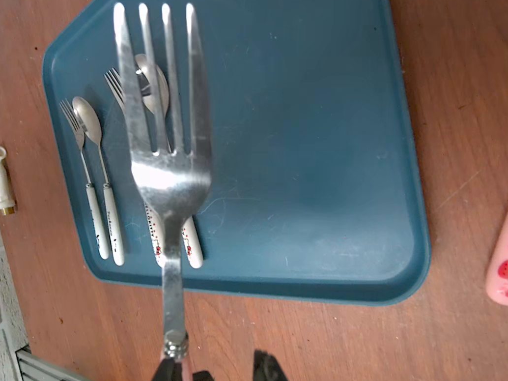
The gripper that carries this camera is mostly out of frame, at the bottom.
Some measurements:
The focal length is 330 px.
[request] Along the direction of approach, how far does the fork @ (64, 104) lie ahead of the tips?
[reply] 32.9cm.
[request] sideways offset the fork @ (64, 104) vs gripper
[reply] Left: 18.9cm.
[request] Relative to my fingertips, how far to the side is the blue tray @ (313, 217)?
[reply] Right: 6.0cm.
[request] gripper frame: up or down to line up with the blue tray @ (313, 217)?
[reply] Down.
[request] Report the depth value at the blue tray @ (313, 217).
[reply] 22.1cm.
